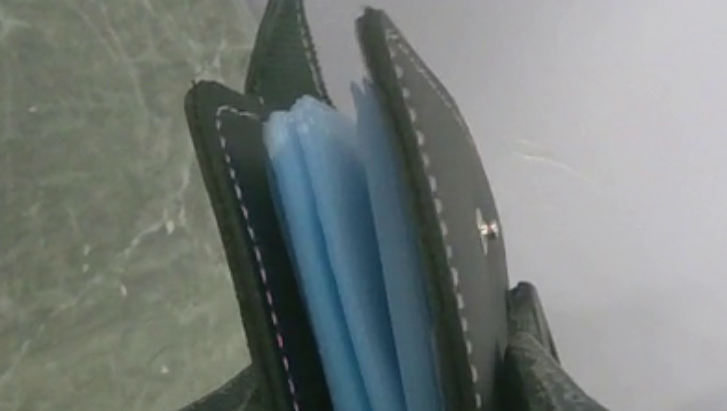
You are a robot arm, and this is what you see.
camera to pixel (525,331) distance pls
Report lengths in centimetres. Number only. 14.3
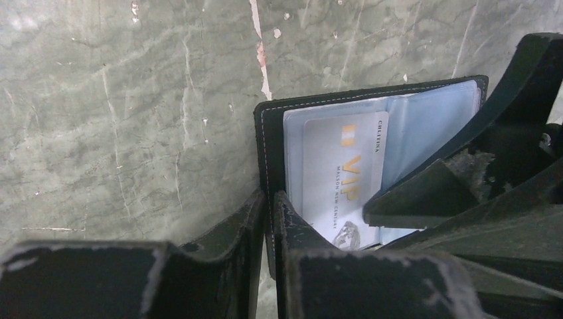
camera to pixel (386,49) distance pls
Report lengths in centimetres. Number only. 15.5
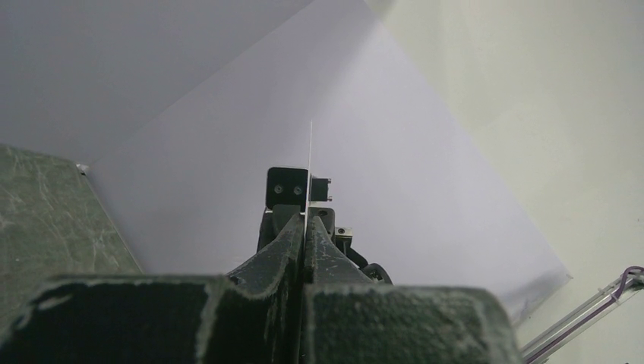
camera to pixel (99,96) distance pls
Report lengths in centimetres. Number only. 71.5
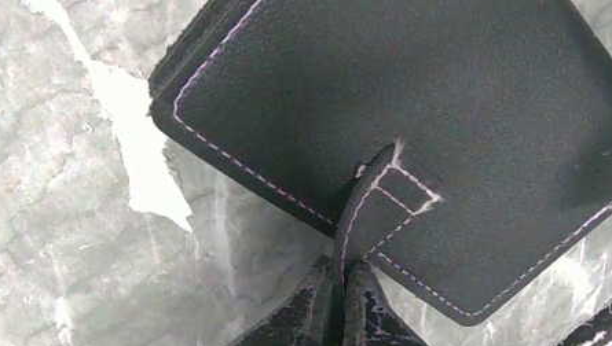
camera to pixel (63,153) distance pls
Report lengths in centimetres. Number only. 12.4
